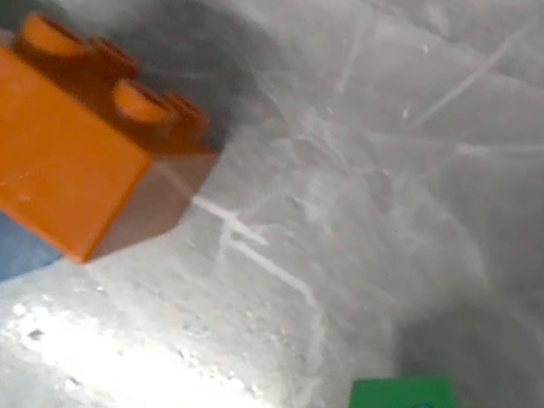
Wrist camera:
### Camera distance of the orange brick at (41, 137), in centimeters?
8.8cm

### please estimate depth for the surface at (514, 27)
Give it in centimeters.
9.8cm

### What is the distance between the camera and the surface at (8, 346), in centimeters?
12.7cm

